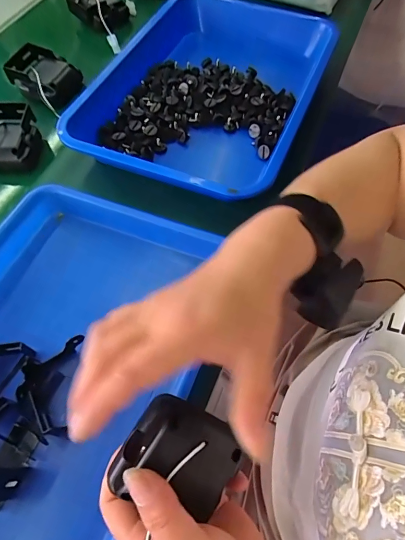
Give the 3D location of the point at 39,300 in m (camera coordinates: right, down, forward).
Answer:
(-0.179, 0.035, 0.419)

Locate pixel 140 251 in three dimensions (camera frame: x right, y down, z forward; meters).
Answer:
(-0.066, -0.019, 0.410)

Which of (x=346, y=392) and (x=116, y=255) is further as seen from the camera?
(x=116, y=255)

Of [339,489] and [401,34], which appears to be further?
[401,34]

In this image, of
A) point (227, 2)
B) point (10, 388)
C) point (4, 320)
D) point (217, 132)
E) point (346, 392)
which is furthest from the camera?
point (227, 2)

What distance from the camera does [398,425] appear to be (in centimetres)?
22.1

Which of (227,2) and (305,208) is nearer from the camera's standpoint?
(305,208)

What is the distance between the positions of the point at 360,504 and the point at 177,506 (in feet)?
0.37

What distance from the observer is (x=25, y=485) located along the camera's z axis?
0.30 meters

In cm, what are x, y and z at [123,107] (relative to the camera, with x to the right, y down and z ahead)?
(-10.3, -21.8, 50.7)

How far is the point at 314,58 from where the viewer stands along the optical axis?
0.56 metres

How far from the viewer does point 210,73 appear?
533 millimetres

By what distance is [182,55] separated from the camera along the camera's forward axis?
0.60m

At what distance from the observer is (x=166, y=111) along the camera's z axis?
480 millimetres

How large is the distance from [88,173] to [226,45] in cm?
32.4

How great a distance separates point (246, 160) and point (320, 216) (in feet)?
0.78

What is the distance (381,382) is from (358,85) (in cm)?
91.3

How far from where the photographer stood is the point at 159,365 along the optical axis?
18.8cm

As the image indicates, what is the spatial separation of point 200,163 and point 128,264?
16.8cm

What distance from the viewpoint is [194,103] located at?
1.606 ft

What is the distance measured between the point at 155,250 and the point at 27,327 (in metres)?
0.16

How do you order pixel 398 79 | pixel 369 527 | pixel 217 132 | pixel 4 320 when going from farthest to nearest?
pixel 398 79
pixel 217 132
pixel 4 320
pixel 369 527

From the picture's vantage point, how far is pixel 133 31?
0.66 meters
